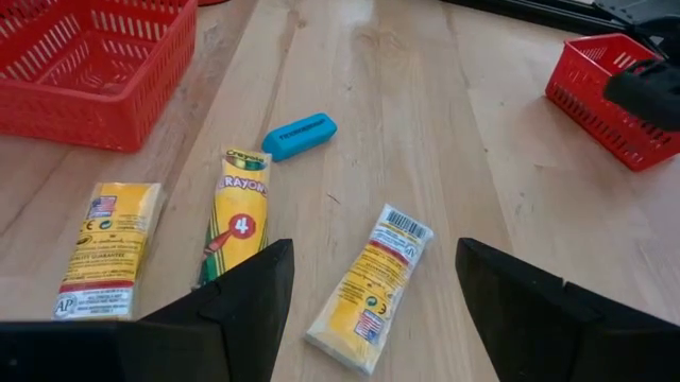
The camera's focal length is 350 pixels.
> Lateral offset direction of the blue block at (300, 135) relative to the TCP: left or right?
Left
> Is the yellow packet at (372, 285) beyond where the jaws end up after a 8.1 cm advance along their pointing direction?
No
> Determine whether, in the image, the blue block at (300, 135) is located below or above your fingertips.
Above
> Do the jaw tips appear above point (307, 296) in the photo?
Yes
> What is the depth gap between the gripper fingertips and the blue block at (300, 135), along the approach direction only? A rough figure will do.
6 in
